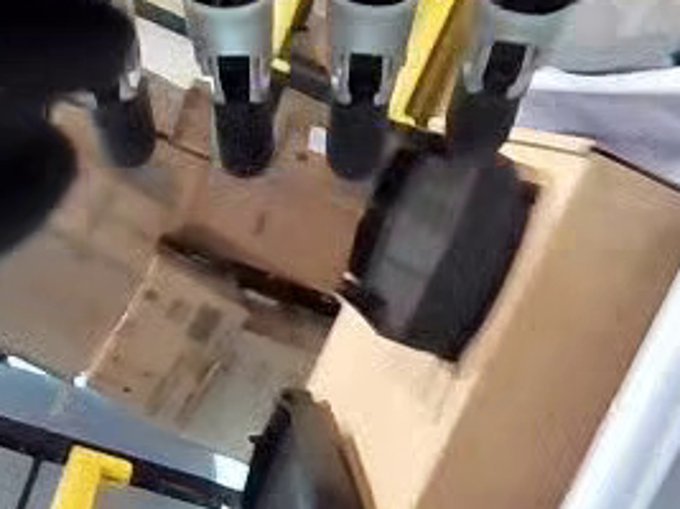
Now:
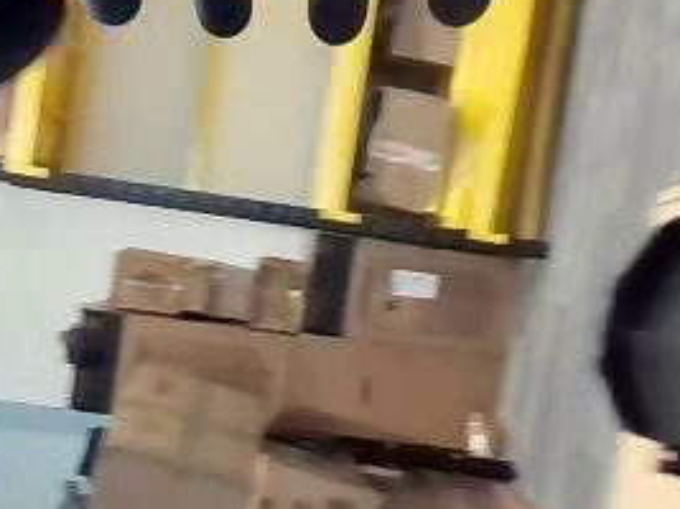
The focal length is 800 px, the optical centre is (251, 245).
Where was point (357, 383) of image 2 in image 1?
[255, 215]
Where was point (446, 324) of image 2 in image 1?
[341, 182]
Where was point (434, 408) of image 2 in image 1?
[319, 256]
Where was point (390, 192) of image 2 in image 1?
[321, 54]
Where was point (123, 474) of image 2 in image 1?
[31, 249]
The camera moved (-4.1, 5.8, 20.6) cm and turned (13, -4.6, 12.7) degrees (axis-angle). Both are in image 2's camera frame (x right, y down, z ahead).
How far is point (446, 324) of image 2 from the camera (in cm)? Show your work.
In image 1: (341, 182)
Lens distortion: small
Without the rotation = (341, 182) rotated by (-13, 4.6, -12.7) degrees = (411, 338)
Disparity in x = 411 - 446 = -35 px
Pixels from centre = 411 - 251 = 160 px
Depth = (focal length × move right - pixels from centre × move ahead) / disparity = (800 × (-4.1) - 160 × 20.6) / (-35) = (-3280 - 3296) / (-35) = -6576 / (-35) = 187.9 cm
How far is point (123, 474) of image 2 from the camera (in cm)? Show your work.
In image 1: (31, 249)
Lens distortion: small
Without the rotation = (31, 249) rotated by (-13, 4.6, -12.7) degrees = (119, 473)
Disparity in x = 119 - 123 = -4 px, too small to triangulate
Estimated depth ≈ 147.7 cm
